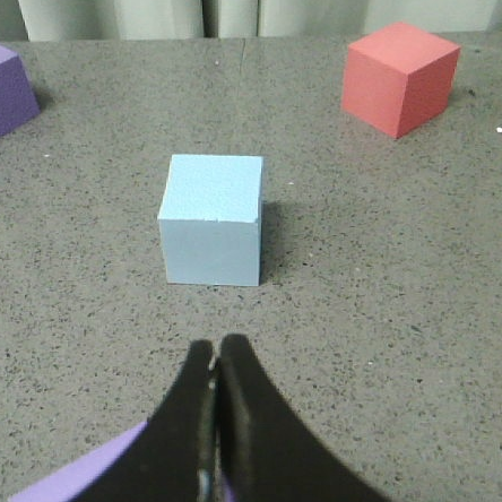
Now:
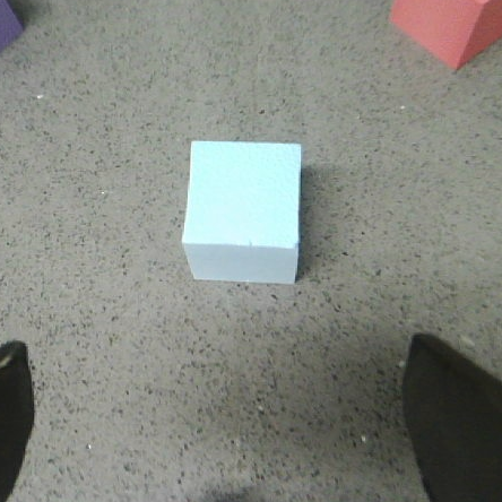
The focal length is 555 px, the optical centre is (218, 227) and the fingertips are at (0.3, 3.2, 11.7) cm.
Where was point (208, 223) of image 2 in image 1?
[181, 206]
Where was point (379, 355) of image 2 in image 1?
[335, 341]
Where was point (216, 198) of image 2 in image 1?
[189, 189]
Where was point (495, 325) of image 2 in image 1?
[441, 316]
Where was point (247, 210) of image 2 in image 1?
[215, 197]
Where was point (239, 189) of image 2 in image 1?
[209, 184]
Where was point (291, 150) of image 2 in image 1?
[254, 160]
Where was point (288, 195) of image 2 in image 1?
[251, 188]
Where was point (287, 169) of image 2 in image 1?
[251, 172]
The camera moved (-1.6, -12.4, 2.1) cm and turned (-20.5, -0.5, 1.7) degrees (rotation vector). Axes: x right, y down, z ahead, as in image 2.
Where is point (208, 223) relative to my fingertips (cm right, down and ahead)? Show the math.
Match in image 1: (181, 206)
Lens distortion: small
With the camera's turn undone = (181, 206) rotated by (20.5, 0.5, -1.7) degrees = (179, -3)
Shift in y = -3 − 223 = -226 px
Pixels from centre = -3 − 227 = -230 px
Depth = (focal length × move down − pixels from centre × move ahead) / shift = (555 × (-12.4) − (-230) × 2.1) / (-226) = (-6882 − (-483)) / (-226) = -6399 / (-226) = 28.3 cm
Right of the camera = (x − centre x) × depth / focal length = (208 − 218) × 28.3 / 555 = -0.5 cm
Down from the camera = (y − centre y) × depth / focal length = (223 − 227) × 28.3 / 555 = -0.2 cm
Offset = (right, down, depth) − fingertips = (-0.5, -0.2, 28.3) − (0.3, 3.2, 11.7) = (-0.8, -3.4, 16.6) cm
Between the fingers? no
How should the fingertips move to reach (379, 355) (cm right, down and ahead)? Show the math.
Match in image 1: (335, 341)
Lens distortion: small
With the camera's turn undone = (335, 341) rotated by (20.5, 0.5, -1.7) degrees = (340, 137)
Shift in y = 137 − 355 = -218 px
Pixels from centre = 137 − 227 = -90 px
Depth = (focal length × move down − pixels from centre × move ahead) / shift = (555 × (-12.4) − (-90) × 2.1) / (-218) = (-6882 − (-189)) / (-218) = -6693 / (-218) = 30.7 cm
Right of the camera = (x − centre x) × depth / focal length = (379 − 218) × 30.7 / 555 = 8.9 cm
Down from the camera = (y − centre y) × depth / focal length = (355 − 227) × 30.7 / 555 = 7.1 cm
Offset = (right, down, depth) − fingertips = (8.9, 7.1, 30.7) − (0.3, 3.2, 11.7) = (8.6, 3.9, 19.0) cm
Between the fingers? no
